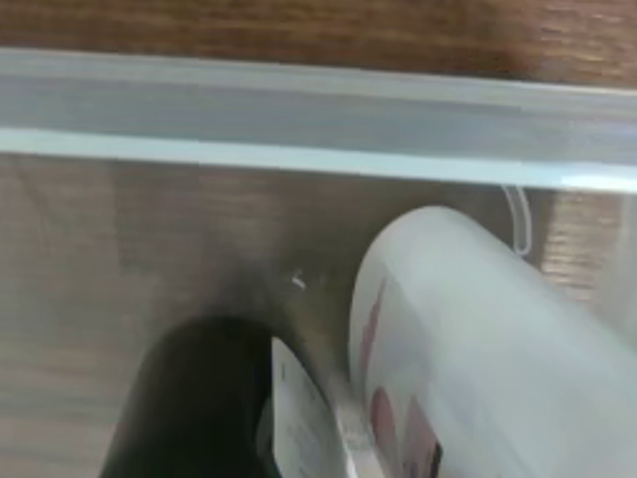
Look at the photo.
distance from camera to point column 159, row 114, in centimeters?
15.2 cm.
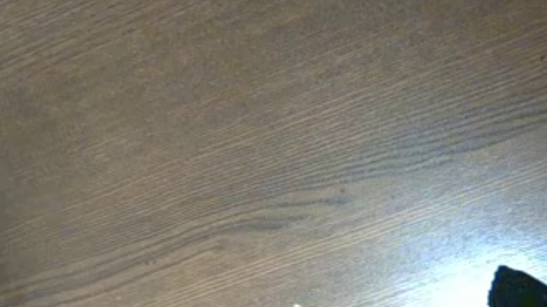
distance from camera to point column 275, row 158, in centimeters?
39.1 cm.
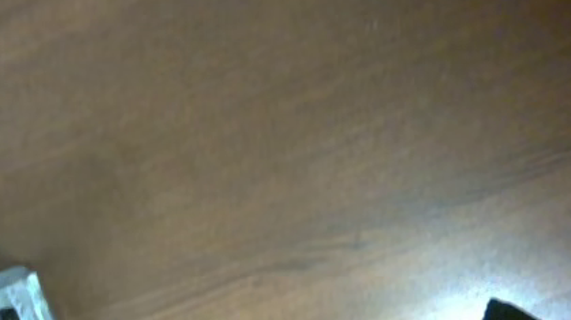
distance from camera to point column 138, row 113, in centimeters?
38.2 cm.
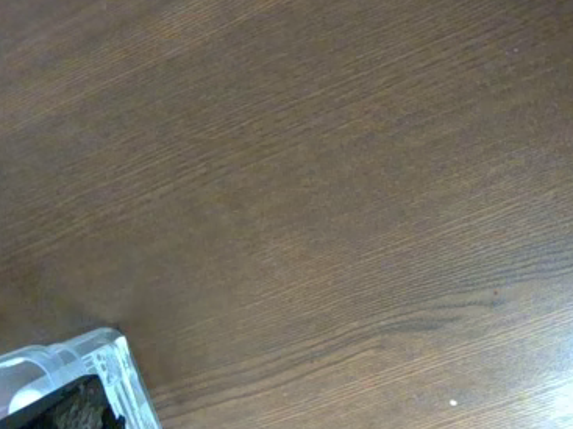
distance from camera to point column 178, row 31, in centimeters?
40.9 cm.
